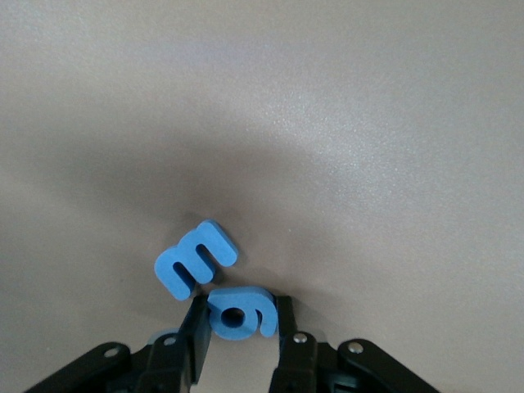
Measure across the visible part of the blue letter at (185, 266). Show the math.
Real size: about 3.7 cm
Edges: (163, 283), (226, 236)
Size in the image = sqrt((226 - 163)^2 + (283 - 236)^2) = 79 px
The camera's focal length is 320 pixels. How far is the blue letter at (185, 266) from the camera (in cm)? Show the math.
Distance = focal length * real size / size in the image = 320 * 3.7 / 79 = 15.0 cm
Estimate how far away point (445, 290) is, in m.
0.154
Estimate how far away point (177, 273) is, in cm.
14.8
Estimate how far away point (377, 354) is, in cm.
10.5
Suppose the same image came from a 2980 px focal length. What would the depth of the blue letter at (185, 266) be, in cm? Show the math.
Distance = focal length * real size / size in the image = 2980 * 3.7 / 79 = 139.6 cm
